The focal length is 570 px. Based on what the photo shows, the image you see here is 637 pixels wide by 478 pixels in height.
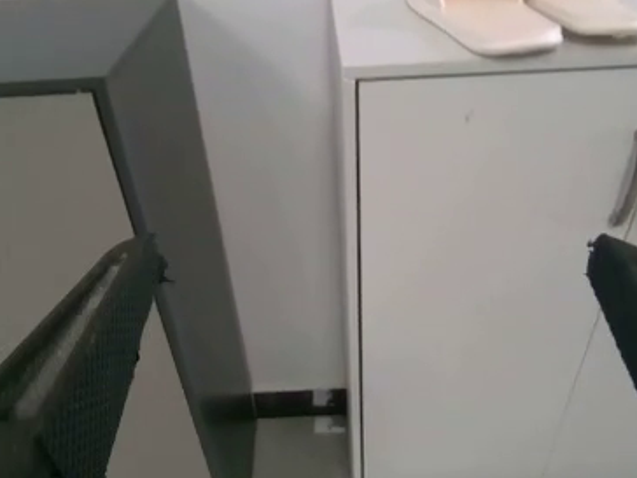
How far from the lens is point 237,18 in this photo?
76.6 cm

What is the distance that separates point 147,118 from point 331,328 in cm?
62.2

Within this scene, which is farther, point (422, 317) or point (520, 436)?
point (520, 436)

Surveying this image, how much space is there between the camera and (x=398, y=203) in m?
0.561

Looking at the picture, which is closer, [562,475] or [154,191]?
[154,191]

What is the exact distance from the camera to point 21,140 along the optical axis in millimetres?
502

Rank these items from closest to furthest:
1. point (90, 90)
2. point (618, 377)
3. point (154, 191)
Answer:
1. point (90, 90)
2. point (154, 191)
3. point (618, 377)

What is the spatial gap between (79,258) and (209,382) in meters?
0.290

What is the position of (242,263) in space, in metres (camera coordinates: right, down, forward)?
(-0.133, 0.044, 1.005)

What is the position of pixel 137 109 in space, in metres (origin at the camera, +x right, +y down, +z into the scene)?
(-0.172, -0.122, 0.555)

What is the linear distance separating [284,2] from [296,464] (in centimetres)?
84.4

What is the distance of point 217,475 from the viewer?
32.90 inches

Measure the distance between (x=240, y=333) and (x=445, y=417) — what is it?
442 mm

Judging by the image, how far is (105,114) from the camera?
19.24 inches

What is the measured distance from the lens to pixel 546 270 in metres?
0.620

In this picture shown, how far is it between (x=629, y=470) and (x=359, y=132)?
0.764 metres

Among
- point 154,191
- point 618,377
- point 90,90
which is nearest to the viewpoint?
point 90,90

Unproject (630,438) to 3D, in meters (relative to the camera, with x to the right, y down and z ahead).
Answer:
(0.474, 0.303, 0.833)

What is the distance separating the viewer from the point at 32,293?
60.5cm

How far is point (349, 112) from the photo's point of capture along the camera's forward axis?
1.628ft

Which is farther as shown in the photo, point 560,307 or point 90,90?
point 560,307

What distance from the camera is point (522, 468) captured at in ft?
2.843

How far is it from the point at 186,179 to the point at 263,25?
23.1cm
